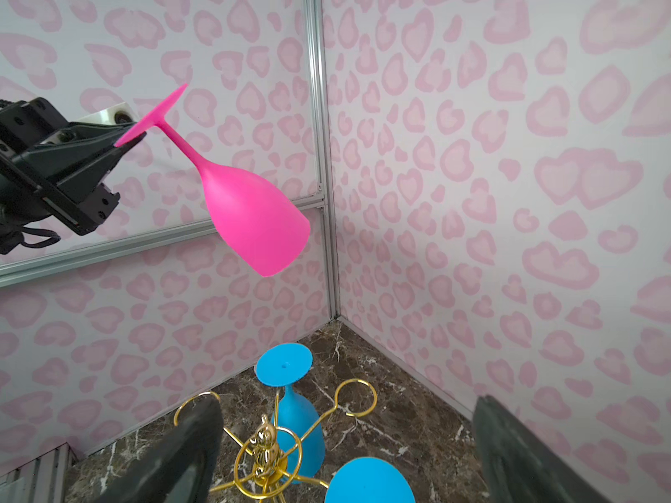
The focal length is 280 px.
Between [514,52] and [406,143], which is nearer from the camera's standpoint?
[514,52]

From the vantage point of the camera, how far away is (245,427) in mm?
640

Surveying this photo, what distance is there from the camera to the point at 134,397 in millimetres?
709

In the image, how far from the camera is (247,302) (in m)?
0.825

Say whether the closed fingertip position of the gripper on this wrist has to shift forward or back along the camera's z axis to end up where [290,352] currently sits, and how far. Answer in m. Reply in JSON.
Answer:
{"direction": "forward", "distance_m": 0.309}

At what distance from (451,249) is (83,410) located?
88.2 cm

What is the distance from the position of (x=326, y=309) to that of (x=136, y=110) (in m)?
0.729

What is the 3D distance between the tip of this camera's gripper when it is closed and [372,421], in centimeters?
62.0

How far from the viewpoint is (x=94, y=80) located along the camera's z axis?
529 mm

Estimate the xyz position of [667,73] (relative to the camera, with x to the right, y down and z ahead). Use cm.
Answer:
(37.8, -18.9, 30.7)

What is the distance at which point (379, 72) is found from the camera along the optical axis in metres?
0.618

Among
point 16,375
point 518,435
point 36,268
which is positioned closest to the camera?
point 518,435

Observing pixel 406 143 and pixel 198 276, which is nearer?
pixel 406 143

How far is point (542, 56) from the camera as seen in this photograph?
392mm

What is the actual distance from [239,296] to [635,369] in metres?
0.819

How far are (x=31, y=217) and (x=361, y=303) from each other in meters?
0.744

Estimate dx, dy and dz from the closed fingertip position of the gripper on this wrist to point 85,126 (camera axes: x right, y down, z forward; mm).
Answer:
(-231, -158, 173)

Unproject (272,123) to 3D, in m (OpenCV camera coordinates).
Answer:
(-0.160, -0.308, 0.733)

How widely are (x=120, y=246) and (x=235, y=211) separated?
46.7cm

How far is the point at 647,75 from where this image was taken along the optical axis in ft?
1.049

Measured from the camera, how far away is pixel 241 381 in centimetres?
75.8

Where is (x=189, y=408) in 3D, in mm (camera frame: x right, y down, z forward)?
(-354, 358, 697)

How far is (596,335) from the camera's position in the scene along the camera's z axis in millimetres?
416

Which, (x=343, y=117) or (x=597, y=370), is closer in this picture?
(x=597, y=370)

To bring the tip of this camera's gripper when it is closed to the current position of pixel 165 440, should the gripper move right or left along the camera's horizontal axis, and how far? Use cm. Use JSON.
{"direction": "left", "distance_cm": 4.6}

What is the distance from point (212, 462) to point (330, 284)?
0.875 m

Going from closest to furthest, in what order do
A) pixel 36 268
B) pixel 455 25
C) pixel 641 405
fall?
1. pixel 641 405
2. pixel 455 25
3. pixel 36 268
